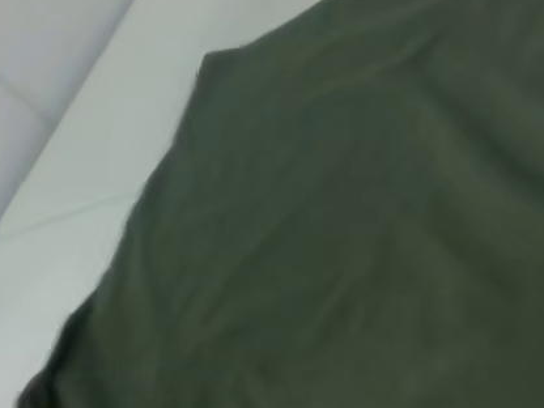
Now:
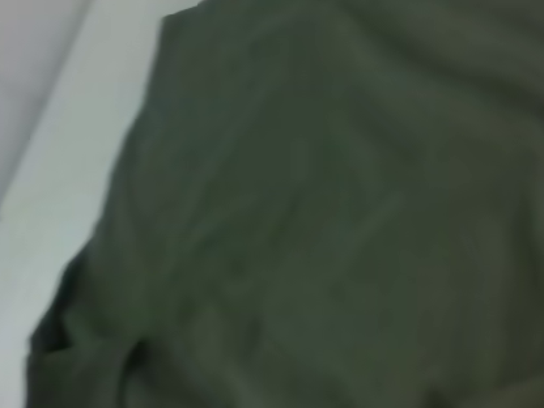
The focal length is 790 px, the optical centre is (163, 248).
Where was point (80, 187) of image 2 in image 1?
[89, 227]
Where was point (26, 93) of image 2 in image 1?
[41, 110]
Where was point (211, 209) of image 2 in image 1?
[240, 292]
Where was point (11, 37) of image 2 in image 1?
[33, 50]
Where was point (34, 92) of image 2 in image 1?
[50, 110]
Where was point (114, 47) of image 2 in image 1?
[141, 78]
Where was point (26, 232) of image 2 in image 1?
[24, 263]
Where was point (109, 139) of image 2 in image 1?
[127, 179]
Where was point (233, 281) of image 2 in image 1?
[262, 387]
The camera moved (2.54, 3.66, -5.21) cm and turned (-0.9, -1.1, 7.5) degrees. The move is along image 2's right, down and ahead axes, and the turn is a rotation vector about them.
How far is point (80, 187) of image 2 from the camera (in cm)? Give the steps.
Same point in image 1: (89, 227)
Lens distortion: small
With the camera's turn undone = (89, 227) rotated by (0.9, 1.1, -7.5) degrees = (101, 223)
Parallax in y = 223 − 187 = 36 px
Pixels from centre = 223 − 248 = -25 px
Depth = (focal length × move down − pixels from centre × move ahead) / parallax = (790 × 3.66 − (-25) × (-5.21)) / 36 = (2891.4 − 130.25) / 36 = 2761.15 / 36 = 76.7 cm
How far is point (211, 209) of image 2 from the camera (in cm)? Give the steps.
Same point in image 1: (240, 292)
Lens distortion: small
With the camera's turn undone = (240, 292) rotated by (0.9, 1.1, -7.5) degrees = (260, 268)
Parallax in y = 268 − 209 = 59 px
Pixels from centre = 268 − 248 = 20 px
Depth = (focal length × move down − pixels from centre × move ahead) / parallax = (790 × 3.66 − 20 × (-5.21)) / 59 = (2891.4 − (-104.2)) / 59 = 2995.6 / 59 = 50.8 cm
